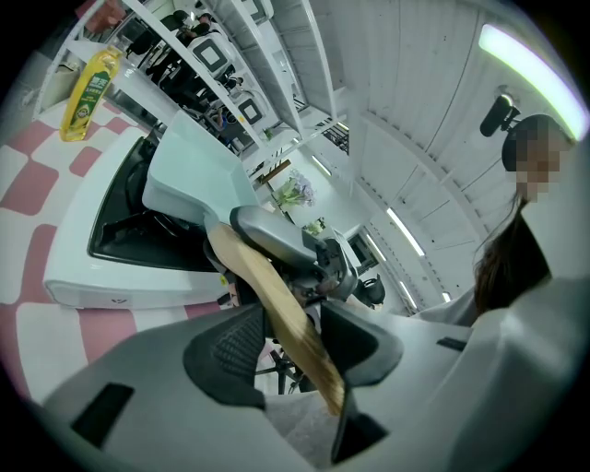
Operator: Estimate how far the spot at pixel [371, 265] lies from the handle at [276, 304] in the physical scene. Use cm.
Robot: 601.3 cm
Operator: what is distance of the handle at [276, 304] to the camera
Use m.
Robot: 0.085 m
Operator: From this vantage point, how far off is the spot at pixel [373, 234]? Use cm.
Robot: 481.7 cm
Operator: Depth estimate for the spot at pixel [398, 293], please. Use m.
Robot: 4.785 m
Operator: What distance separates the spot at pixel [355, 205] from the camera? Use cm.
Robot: 460.5 cm
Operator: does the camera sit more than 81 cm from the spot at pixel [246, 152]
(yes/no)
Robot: Yes
